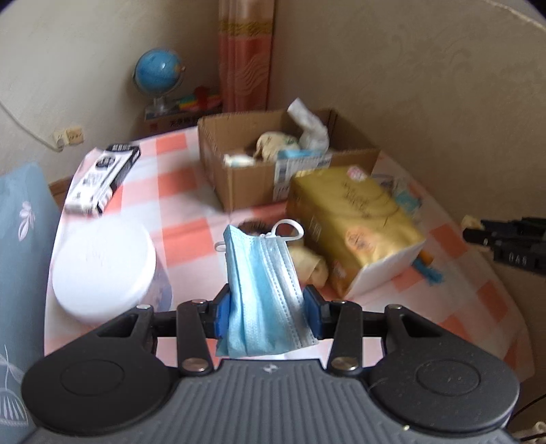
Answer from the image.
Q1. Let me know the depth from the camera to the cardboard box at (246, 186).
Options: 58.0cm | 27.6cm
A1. 27.6cm

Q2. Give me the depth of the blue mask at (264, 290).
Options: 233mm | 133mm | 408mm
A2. 133mm

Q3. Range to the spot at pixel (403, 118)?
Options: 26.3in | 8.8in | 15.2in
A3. 15.2in

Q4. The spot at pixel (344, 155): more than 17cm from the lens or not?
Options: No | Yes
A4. Yes

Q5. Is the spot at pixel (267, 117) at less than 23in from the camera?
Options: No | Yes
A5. Yes

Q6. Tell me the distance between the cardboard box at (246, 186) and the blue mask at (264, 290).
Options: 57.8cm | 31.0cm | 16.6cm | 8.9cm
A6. 16.6cm

